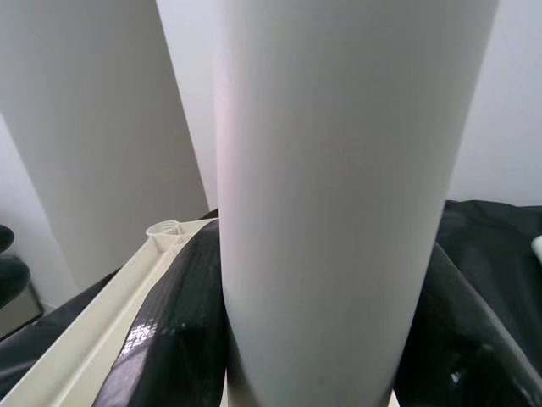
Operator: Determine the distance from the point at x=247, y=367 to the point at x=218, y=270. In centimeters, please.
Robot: It comes to 1.8 cm.
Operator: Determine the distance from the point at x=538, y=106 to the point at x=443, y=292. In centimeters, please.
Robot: It comes to 47.1 cm.
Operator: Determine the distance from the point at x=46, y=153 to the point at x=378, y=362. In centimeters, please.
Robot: It comes to 100.5 cm.
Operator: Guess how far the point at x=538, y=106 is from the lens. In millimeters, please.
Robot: 407 mm or so.
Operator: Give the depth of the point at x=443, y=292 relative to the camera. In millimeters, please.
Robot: 59 mm, roughly.
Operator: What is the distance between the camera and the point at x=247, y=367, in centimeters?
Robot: The depth is 6.0 cm.
